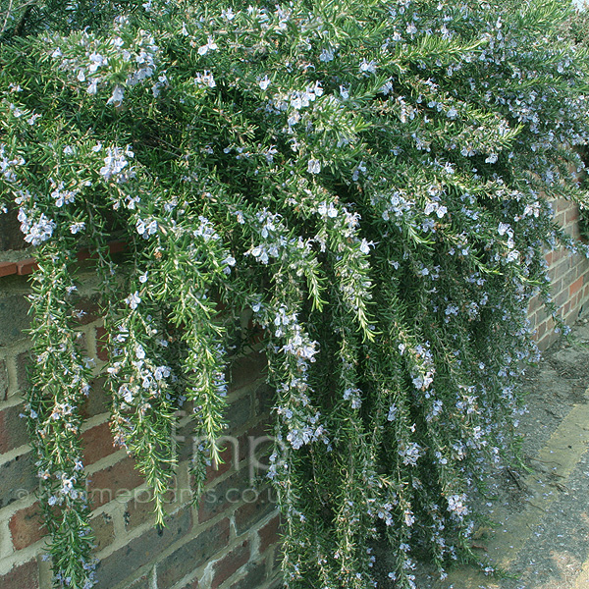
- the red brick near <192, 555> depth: 5 feet
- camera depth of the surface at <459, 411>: 5 feet
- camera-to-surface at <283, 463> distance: 5 feet
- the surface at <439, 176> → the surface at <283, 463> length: 2 feet
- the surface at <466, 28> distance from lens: 5 feet
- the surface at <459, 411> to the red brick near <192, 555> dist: 2 feet
